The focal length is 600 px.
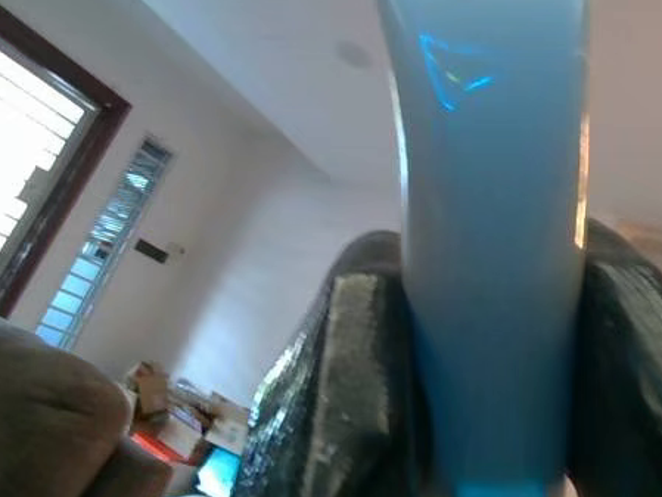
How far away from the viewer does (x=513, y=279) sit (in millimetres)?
64

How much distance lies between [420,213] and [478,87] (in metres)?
0.015

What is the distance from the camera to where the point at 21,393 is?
2.927 feet

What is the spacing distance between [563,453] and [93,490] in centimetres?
98.3

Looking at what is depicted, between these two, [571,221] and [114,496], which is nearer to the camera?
[571,221]

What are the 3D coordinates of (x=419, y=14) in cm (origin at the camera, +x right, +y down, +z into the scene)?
(1.0, -2.7, 6.7)

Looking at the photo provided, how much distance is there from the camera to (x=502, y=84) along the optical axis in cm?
6.4

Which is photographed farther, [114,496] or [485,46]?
[114,496]

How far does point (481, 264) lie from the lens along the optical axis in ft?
0.208

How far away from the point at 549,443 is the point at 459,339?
0.053ft

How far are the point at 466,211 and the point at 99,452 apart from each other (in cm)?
98.2

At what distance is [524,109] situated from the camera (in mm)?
63

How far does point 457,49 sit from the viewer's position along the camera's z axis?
0.215 feet

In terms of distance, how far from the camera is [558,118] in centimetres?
6.3

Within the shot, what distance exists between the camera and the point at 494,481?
6.5 centimetres

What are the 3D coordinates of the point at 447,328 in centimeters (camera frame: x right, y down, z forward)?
(1.3, 0.9, 6.5)

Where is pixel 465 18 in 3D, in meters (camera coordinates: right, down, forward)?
(0.015, -0.026, 0.066)

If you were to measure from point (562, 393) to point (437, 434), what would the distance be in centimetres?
1.5

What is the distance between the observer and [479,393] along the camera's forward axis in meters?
0.065
